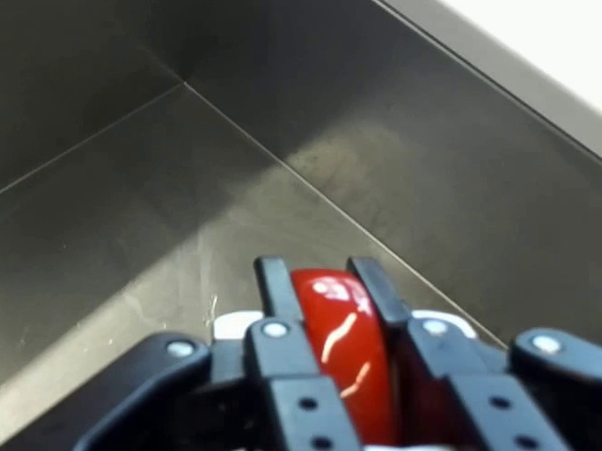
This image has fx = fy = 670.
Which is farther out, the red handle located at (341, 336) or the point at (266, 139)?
the point at (266, 139)

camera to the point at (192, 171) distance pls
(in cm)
45.6 centimetres

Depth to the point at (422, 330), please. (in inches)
5.3 inches

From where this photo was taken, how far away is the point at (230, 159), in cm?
47.7 centimetres

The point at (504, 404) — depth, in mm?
104 millimetres

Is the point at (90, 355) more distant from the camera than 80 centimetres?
no

